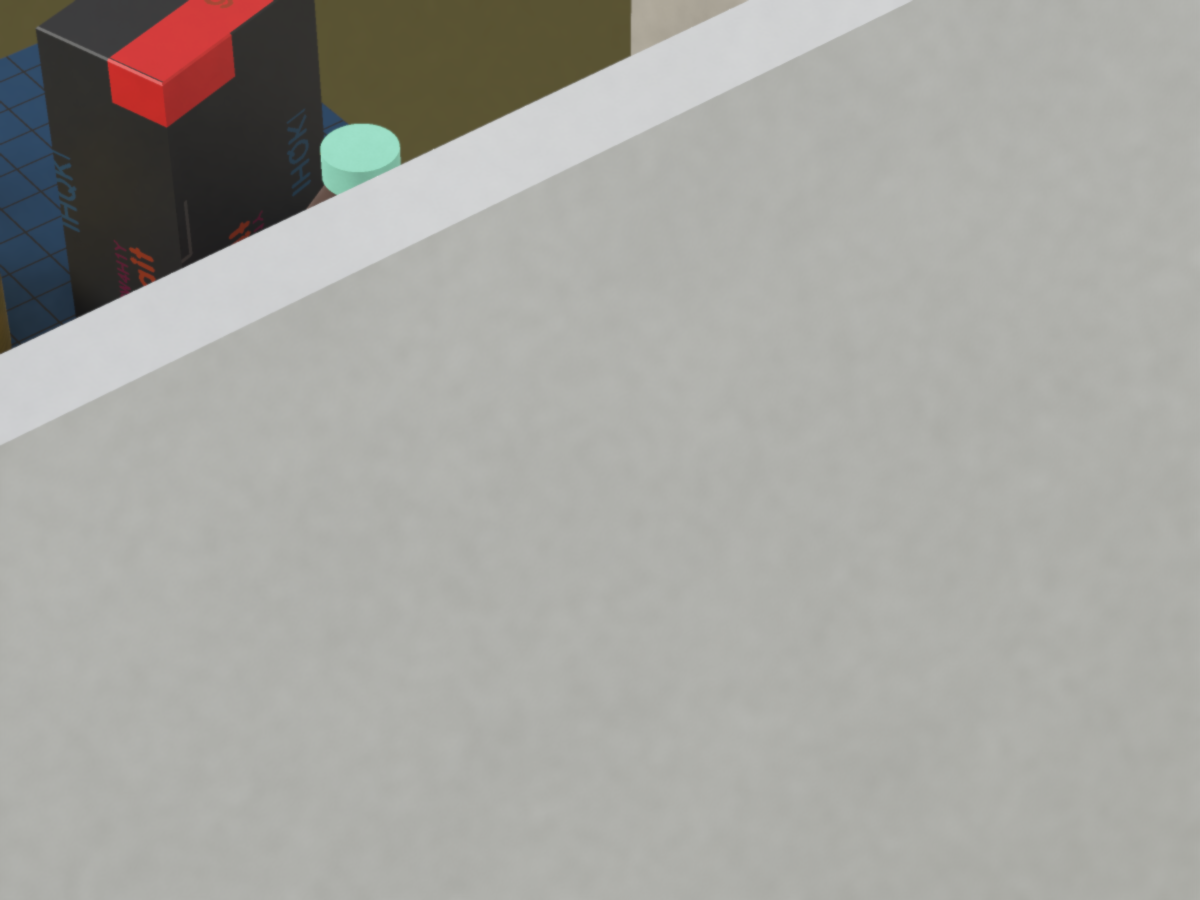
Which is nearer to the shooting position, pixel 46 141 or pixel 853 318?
pixel 853 318

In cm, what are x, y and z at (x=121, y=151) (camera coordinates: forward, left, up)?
(133.1, 19.1, 11.9)

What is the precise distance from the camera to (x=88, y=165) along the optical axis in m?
1.350

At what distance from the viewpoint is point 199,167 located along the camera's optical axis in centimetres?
133.3

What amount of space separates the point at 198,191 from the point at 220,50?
2.40 inches

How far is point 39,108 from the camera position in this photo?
5.070ft

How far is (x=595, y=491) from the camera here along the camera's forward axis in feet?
2.208

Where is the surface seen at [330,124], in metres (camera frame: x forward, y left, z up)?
(1.536, 0.124, 0.150)

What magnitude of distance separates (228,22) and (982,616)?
60.6 centimetres

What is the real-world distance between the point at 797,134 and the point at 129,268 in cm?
76.0

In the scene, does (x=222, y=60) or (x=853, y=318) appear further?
(x=222, y=60)

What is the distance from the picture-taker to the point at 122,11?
1.325 metres

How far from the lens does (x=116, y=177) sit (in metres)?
1.343

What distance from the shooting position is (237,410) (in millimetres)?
590

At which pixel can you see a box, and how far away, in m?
(177, 131), 1.310 m

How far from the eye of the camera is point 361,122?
108.73 inches

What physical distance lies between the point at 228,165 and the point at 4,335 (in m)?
0.131

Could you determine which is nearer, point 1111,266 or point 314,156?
point 1111,266
